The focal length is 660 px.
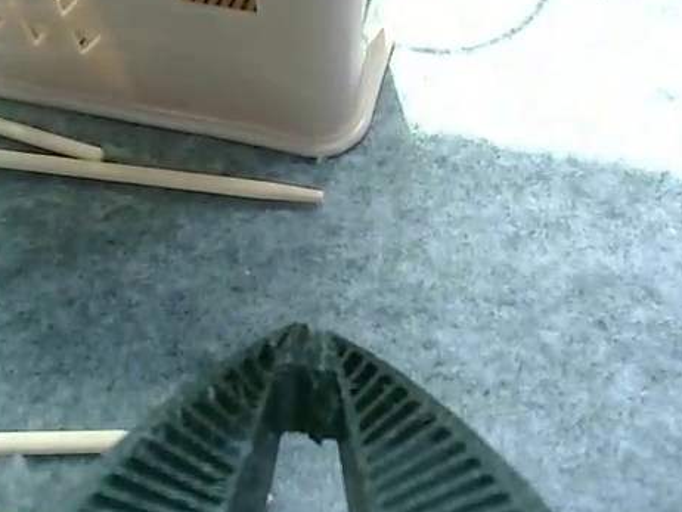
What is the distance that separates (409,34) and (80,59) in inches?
4.53

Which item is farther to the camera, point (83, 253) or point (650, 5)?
point (650, 5)

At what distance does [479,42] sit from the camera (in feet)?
0.79

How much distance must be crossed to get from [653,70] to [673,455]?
0.445 ft

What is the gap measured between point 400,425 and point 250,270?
0.344 feet

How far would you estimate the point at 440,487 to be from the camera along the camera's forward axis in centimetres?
8.9

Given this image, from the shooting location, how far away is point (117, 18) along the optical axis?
0.602 feet

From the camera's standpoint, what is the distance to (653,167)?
215 mm

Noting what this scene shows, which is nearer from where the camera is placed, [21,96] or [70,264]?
[70,264]

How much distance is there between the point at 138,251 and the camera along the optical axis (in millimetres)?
201

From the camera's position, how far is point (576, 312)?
7.55 inches

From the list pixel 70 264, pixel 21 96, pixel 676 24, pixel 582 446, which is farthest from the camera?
pixel 676 24

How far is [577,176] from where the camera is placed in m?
0.21

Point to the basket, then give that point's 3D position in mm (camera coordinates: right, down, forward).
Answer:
(161, 11), at (-48, -66, 177)

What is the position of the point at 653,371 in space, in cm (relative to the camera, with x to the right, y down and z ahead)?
(8.6, 3.1, 18.4)

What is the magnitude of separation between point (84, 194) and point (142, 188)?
1.8cm

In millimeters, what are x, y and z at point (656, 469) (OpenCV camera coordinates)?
(80, 54, 172)

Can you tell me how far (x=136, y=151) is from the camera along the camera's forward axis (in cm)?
21.9
